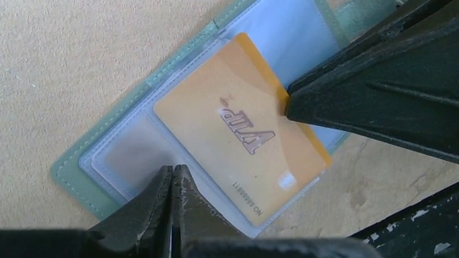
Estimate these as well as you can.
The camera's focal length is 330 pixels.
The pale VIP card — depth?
15.3 cm
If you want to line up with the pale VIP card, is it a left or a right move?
right
